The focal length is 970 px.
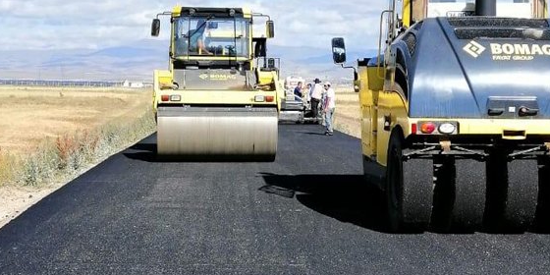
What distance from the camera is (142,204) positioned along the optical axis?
12.0m

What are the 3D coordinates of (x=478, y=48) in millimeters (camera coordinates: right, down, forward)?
(1951, -851, 9211)

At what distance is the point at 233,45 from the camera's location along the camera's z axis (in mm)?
20632

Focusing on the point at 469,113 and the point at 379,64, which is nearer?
the point at 469,113

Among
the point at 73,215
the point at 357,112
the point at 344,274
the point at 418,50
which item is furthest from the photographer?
the point at 357,112

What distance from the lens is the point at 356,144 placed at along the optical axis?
2381 cm

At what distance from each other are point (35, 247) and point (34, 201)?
4.13 meters

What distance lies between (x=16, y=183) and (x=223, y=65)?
21.5ft

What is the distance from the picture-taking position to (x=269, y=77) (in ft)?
63.9

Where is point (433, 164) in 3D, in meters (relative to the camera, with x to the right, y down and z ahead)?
(1.52, 0.26, 9.22)

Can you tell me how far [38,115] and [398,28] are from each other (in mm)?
40284

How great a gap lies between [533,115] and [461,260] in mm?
1706

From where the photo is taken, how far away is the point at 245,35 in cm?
2065

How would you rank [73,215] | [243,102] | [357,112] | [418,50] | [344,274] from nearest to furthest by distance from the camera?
1. [344,274]
2. [418,50]
3. [73,215]
4. [243,102]
5. [357,112]

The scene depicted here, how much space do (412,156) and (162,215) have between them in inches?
127

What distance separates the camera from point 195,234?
9725 millimetres

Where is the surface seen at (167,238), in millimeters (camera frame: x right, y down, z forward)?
(-1044, 979, 9486)

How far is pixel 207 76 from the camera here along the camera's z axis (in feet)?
65.0

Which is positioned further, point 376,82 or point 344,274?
point 376,82

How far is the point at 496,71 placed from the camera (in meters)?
9.08

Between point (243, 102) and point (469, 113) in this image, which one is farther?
point (243, 102)

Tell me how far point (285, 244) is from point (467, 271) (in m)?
1.93

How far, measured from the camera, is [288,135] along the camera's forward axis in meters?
28.3
